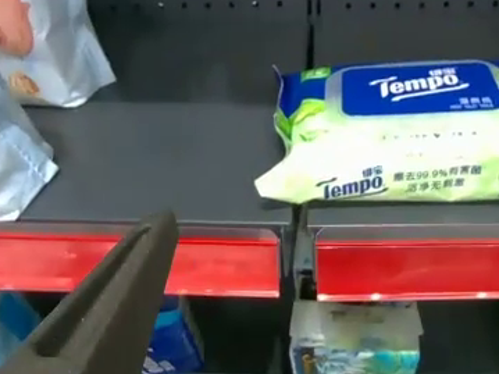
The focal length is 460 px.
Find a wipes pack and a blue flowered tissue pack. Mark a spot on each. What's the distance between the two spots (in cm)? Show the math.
Wipes pack: at (428, 129), depth ~ 27.0 cm
Blue flowered tissue pack: at (353, 339), depth ~ 47.3 cm
Difference across the image ~ 16.8 cm
Depth difference = 47.3 - 27.0 = 20.3 cm
Distance = sqrt(difference across the image**2 + depth difference**2) = sqrt(16.8**2 + 20.3**2) = 26.4 cm
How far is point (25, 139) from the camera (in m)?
0.290
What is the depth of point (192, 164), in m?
0.328
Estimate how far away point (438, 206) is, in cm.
29.7
